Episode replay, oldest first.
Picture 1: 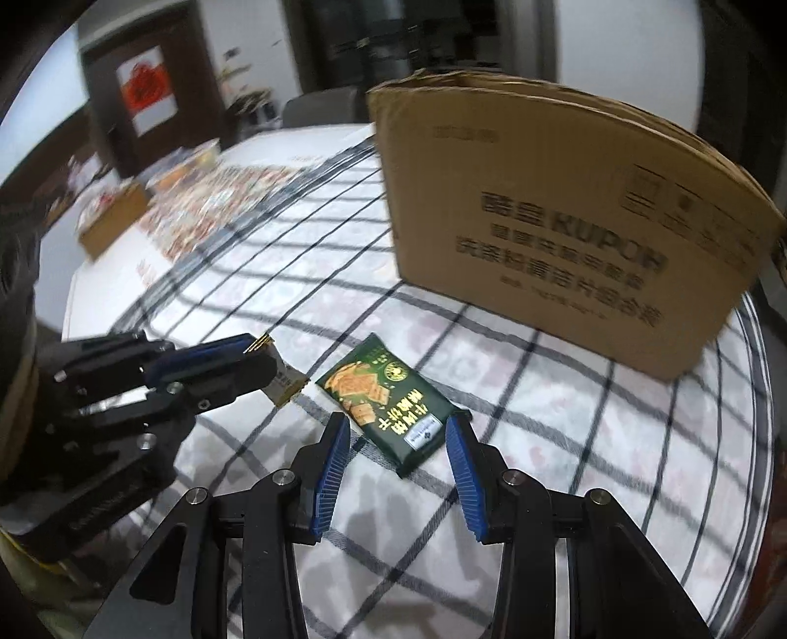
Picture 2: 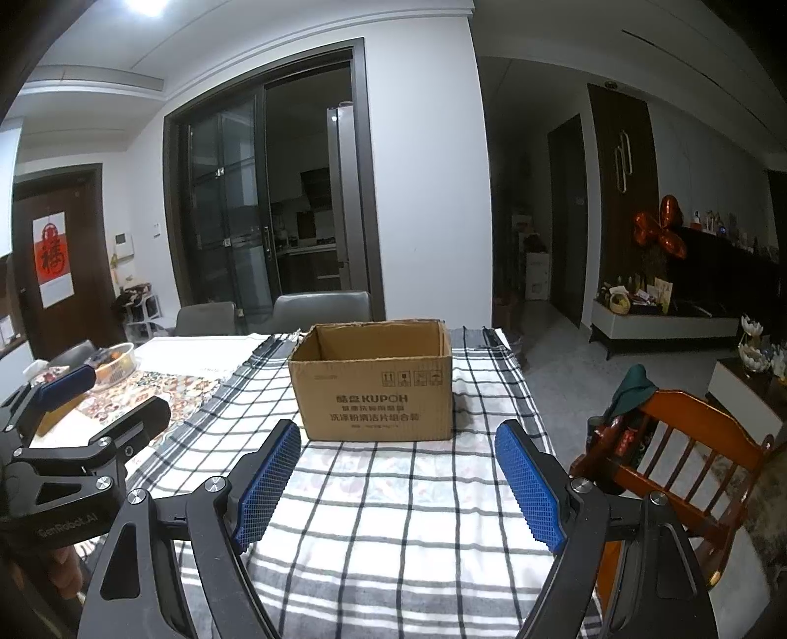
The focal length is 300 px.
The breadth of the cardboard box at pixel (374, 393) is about 0.231 metres.
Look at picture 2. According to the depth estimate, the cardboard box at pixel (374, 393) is 0.423 metres from the camera.
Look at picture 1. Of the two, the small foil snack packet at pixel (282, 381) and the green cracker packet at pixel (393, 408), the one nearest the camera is the small foil snack packet.
